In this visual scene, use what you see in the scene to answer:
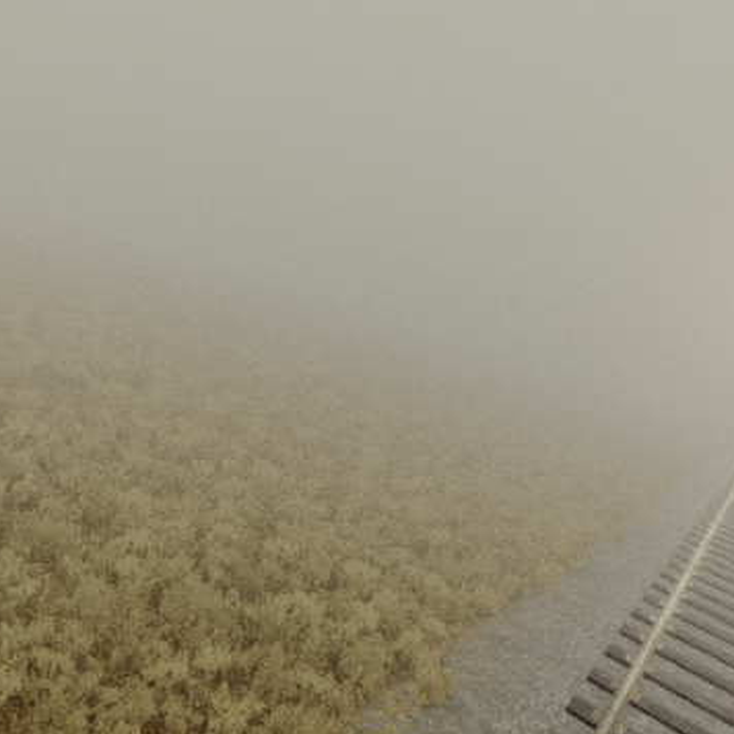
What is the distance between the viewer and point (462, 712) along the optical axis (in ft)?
25.6

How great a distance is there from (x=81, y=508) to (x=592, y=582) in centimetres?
982

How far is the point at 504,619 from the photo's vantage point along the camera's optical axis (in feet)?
35.5

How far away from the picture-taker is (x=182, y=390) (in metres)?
19.0

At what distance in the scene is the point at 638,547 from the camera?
55.5 feet

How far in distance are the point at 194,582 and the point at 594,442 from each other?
91.3 feet

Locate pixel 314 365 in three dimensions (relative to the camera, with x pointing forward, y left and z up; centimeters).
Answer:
(3030, 241, 1)

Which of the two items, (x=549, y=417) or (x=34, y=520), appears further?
(x=549, y=417)

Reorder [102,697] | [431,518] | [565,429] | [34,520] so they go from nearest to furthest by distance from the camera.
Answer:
[102,697]
[34,520]
[431,518]
[565,429]

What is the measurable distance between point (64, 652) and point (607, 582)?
10.5 meters

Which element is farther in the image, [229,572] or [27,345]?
[27,345]

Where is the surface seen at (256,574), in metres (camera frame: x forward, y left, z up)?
(9.49, 1.58, -2.99)

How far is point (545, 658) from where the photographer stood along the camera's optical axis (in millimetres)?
9677

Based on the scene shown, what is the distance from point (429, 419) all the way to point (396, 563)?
14.7 meters

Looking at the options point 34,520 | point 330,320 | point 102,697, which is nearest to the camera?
point 102,697

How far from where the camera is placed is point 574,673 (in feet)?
30.3

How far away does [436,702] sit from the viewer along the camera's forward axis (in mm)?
7878

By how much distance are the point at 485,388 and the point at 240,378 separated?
23261 millimetres

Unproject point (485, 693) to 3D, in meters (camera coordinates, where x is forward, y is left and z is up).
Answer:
(8.32, -1.49, -4.11)

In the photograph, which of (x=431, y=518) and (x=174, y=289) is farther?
(x=174, y=289)

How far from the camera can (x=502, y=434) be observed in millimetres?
27074

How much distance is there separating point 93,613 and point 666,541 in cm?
1529

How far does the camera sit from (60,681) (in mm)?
6289
